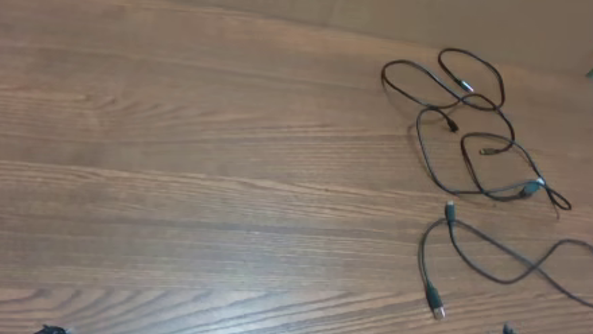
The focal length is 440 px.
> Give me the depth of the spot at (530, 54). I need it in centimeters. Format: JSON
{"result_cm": 99.4}
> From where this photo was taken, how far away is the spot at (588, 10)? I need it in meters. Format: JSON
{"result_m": 0.915}
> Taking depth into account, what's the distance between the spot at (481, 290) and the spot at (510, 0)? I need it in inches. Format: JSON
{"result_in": 22.9}
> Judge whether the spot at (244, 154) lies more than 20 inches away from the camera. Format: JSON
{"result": true}
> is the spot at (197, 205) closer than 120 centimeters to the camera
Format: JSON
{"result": true}
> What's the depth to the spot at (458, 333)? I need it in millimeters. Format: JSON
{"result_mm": 568}
